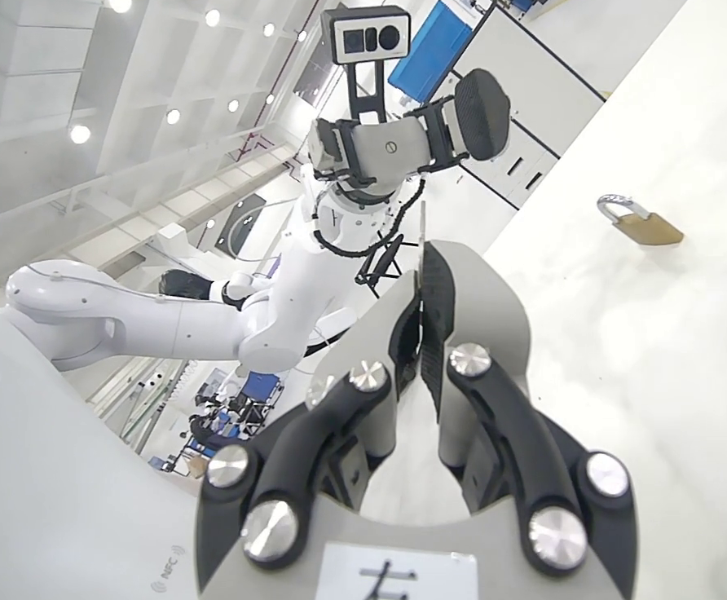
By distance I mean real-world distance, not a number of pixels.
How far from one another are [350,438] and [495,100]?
22.9 cm

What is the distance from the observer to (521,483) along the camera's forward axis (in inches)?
2.51

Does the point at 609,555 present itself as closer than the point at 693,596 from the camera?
Yes

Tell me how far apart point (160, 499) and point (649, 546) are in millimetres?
401

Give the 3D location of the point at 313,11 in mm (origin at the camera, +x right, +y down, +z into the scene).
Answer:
(-712, -4233, 5428)

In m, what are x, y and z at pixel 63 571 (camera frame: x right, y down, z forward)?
(-0.232, 0.211, 0.315)

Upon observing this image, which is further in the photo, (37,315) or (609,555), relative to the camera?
(37,315)

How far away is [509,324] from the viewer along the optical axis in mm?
97

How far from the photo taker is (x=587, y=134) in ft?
1.58

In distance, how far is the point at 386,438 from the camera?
0.302ft

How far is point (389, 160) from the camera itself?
10.88 inches

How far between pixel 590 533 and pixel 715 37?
510mm

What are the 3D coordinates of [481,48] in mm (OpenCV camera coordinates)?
(529, -1105, 1576)

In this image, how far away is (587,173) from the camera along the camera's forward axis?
435 mm

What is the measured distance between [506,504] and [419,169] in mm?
254

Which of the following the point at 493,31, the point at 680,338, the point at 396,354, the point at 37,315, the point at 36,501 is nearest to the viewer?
the point at 396,354

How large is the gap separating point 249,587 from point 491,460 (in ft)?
0.15

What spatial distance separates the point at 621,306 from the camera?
28.2cm

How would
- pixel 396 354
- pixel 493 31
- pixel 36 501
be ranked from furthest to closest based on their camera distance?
pixel 493 31, pixel 36 501, pixel 396 354

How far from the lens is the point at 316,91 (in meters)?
5.46

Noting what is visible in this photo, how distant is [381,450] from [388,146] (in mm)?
233

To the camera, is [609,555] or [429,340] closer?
[609,555]

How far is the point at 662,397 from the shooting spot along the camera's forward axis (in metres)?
0.22
